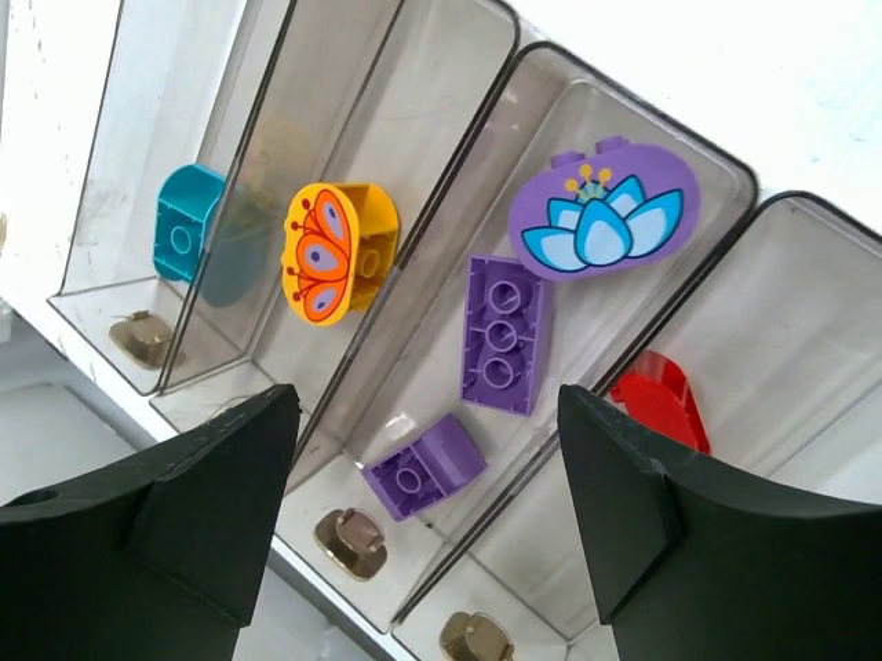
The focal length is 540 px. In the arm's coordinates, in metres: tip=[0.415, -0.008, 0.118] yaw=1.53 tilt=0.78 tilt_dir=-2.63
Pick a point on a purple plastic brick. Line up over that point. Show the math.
Purple plastic brick: at (443, 462)
Where the gripper would land: (517, 337)
Gap right in the image ≈ -0.034 m
Gap up in the image ≈ -0.063 m
Image right, in the arm's axes = (cos(yaw), sin(yaw)) = (cos(1.53), sin(1.53)) = (0.041, 0.999)
Image up, in the arm's axes = (-sin(yaw), cos(yaw)) = (-0.999, 0.041)
Move = gap right · image right + gap up · image up = -0.034 · (0.041, 0.999) + (-0.063) · (-0.999, 0.041) = (0.062, -0.037) m
Goal = tip + move = (0.415, -0.008) + (0.062, -0.037) = (0.477, -0.045) m
Distance to move = √(0.062² + (-0.037)²) = 0.072 m
Lined up to begin with (within 0.02 m)? 0.072 ≥ 0.02, so no
